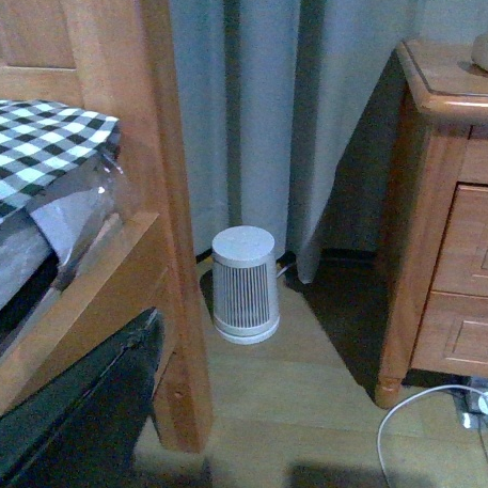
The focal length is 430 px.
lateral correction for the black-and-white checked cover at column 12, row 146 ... Left
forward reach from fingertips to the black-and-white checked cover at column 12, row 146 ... 0.185m
